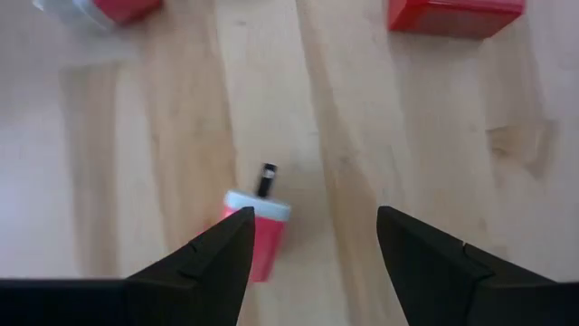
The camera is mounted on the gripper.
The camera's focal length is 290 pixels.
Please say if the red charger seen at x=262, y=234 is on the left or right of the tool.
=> left
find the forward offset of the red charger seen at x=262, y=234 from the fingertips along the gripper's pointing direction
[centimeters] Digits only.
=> 0.8
